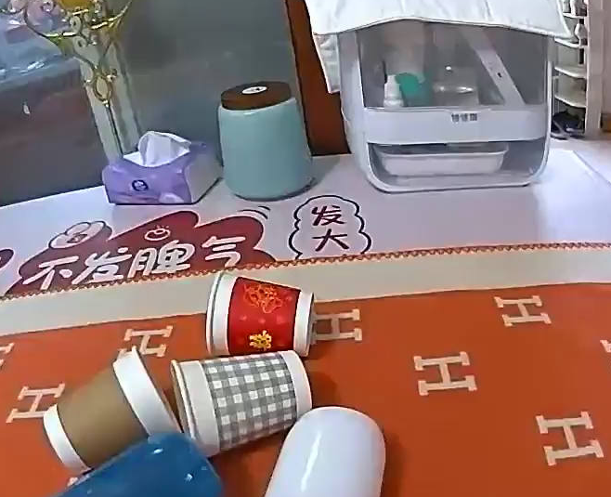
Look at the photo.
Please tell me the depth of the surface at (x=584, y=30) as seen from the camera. About 286.4 centimetres.
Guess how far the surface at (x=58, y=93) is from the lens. It's roughly 85.5 centimetres from the lens.
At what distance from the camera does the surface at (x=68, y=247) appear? I'd say 71.7 centimetres.
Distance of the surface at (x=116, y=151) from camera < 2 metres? yes
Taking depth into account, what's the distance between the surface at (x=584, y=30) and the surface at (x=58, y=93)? That's roughly 303.9 centimetres.
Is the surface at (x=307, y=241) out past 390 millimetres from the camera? yes
